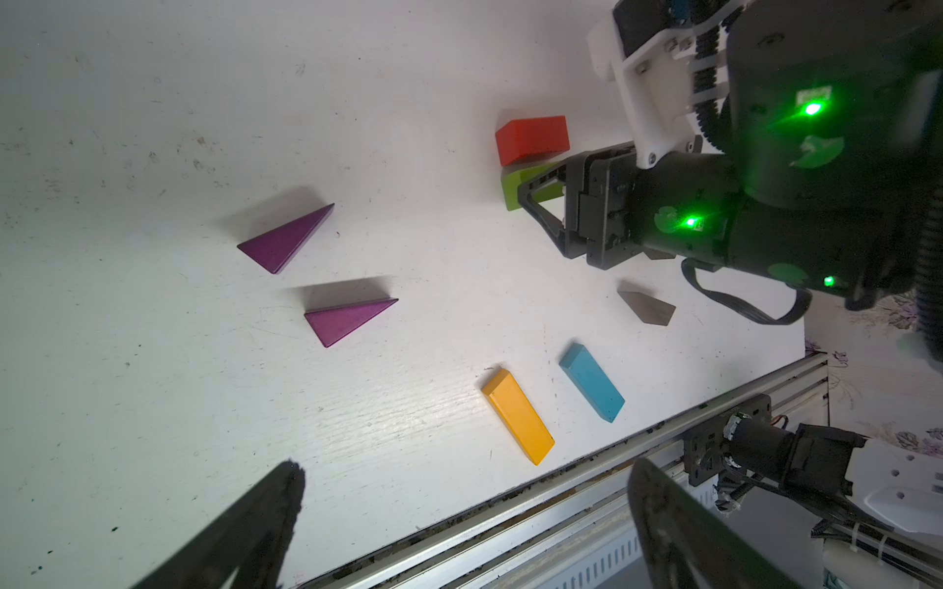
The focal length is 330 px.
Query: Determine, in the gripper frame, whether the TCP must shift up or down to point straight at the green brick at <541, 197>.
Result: Move up.
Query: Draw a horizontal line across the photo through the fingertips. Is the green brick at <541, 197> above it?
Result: Yes.
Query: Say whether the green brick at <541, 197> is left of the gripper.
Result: No.
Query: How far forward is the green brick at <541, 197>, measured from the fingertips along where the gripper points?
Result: It's 214 mm.
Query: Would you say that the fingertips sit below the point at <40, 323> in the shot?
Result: Yes.
